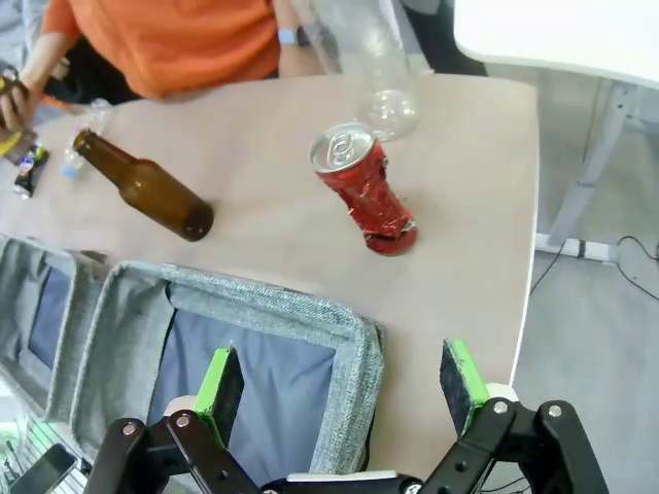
sensor-to-spot at pixel (138,74) distance: 0.504 m.
camera depth of the tan table at (463,258): 0.326 m.
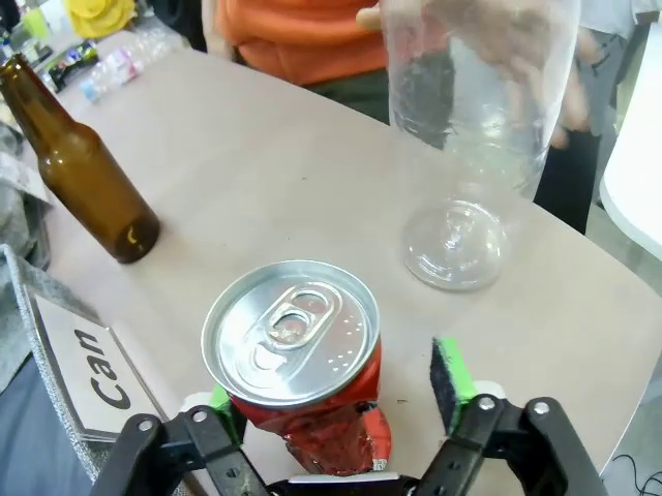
sensor-to-spot at pixel (561,457) distance: 0.069 m.
camera depth of the brown bottle at (82,171): 0.214 m.
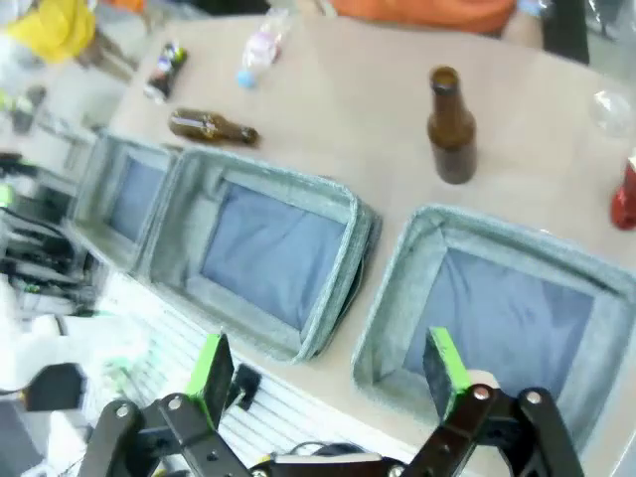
sensor-to-red can at (625,197) distance: 0.303 m.
camera depth of the spot at pixel (77,358): 0.667 m.
